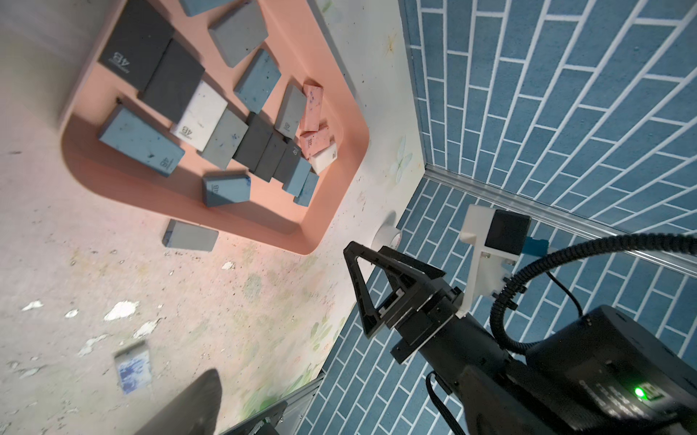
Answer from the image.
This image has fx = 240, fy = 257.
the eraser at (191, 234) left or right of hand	left
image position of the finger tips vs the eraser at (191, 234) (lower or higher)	lower
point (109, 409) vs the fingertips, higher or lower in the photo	lower
